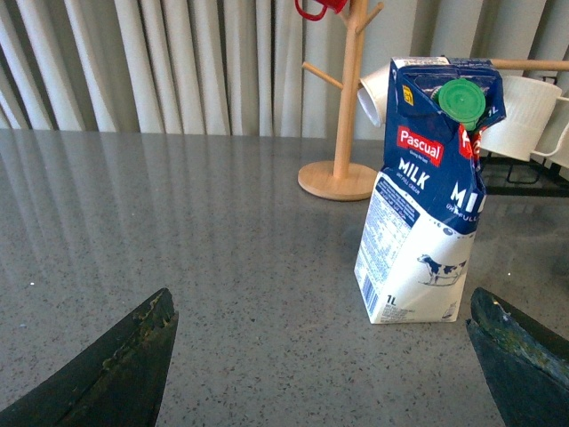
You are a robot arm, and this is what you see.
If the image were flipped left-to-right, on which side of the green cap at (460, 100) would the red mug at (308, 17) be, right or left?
right
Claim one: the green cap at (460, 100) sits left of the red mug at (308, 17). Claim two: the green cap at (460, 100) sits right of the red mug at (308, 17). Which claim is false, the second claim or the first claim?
the first claim
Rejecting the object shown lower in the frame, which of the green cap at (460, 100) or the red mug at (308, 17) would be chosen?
the red mug
